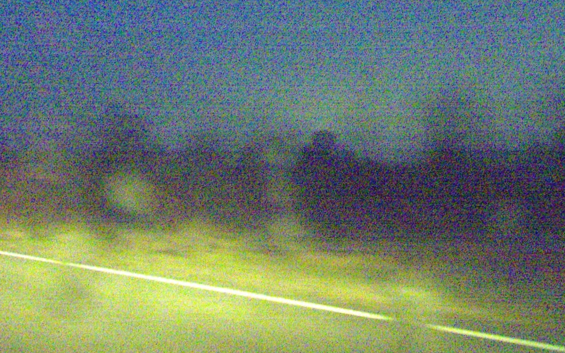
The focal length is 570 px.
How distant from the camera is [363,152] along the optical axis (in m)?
14.6

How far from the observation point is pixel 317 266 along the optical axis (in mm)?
10547

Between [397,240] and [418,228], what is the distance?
0.52 m

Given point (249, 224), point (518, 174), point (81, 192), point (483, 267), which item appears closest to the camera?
point (483, 267)

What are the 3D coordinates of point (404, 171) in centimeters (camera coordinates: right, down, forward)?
(299, -12, 1364)

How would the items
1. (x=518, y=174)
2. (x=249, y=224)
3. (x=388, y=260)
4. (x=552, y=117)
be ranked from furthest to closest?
(x=249, y=224)
(x=552, y=117)
(x=518, y=174)
(x=388, y=260)

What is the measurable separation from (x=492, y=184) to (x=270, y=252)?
4.94 meters

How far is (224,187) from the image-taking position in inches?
661

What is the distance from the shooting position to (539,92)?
40.8 feet

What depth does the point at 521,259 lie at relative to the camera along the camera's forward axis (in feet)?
30.6

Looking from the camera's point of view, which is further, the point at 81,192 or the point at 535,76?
the point at 81,192

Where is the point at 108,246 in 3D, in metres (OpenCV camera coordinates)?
(-4.79, 1.88, 15.92)

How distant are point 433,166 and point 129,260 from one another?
6905mm

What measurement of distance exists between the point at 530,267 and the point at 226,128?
1186cm

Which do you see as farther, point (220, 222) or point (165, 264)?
point (220, 222)

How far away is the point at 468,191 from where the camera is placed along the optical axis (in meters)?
11.6

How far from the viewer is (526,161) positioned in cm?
1086

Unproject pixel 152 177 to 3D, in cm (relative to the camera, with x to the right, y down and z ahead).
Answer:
(-462, 2, 2052)

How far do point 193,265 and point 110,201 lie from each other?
979 centimetres

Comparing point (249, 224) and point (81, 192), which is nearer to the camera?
point (249, 224)

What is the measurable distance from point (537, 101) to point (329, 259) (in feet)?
19.6

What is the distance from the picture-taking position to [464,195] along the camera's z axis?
38.0 feet

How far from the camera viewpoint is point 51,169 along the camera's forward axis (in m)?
23.7
